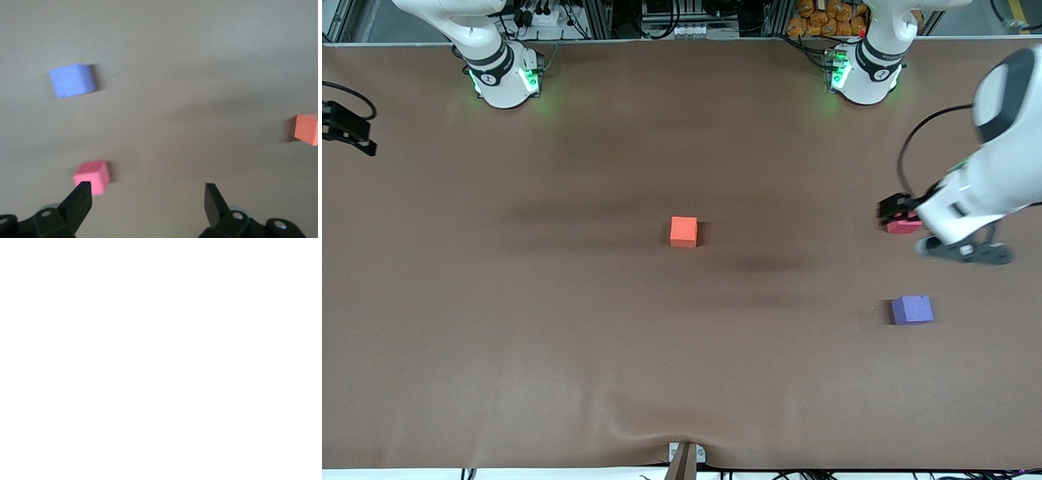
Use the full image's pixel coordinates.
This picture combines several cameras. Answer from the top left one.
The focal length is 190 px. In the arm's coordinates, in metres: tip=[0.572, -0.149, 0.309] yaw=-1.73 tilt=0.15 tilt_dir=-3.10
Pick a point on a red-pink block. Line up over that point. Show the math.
Red-pink block: at (92, 177)
Spot straight below the gripper: (152, 116)
Error right in the picture ≈ -0.141 m
Error up in the picture ≈ -0.127 m
Picture right, in the arm's axes = (cos(yaw), sin(yaw)) = (cos(-1.73), sin(-1.73)) = (-0.159, -0.987)
Picture up, in the arm's axes = (-sin(yaw), cos(yaw)) = (0.987, -0.159)
Move = error right × picture right + error up × picture up = -0.141 × (-0.159, -0.987) + (-0.127) × (0.987, -0.159) = (-0.103, 0.159) m
New position = tip + move = (0.572, -0.149) + (-0.103, 0.159) = (0.469, 0.010) m
Distance to move = √((-0.103)² + 0.159²) = 0.189 m
Lined up already (within 0.02 m)? 0.189 ≥ 0.02, so no
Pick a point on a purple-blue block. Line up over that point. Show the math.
Purple-blue block: at (72, 80)
Spot straight below the gripper: (152, 116)
Error right in the picture ≈ -0.156 m
Error up in the picture ≈ 0.091 m
Picture right, in the arm's axes = (cos(yaw), sin(yaw)) = (cos(-1.73), sin(-1.73)) = (-0.159, -0.987)
Picture up, in the arm's axes = (-sin(yaw), cos(yaw)) = (0.987, -0.159)
Move = error right × picture right + error up × picture up = -0.156 × (-0.159, -0.987) + 0.091 × (0.987, -0.159) = (0.115, 0.140) m
New position = tip + move = (0.572, -0.149) + (0.115, 0.140) = (0.687, -0.009) m
Distance to move = √(0.115² + 0.140²) = 0.181 m
Lined up already (within 0.02 m)? 0.181 ≥ 0.02, so no
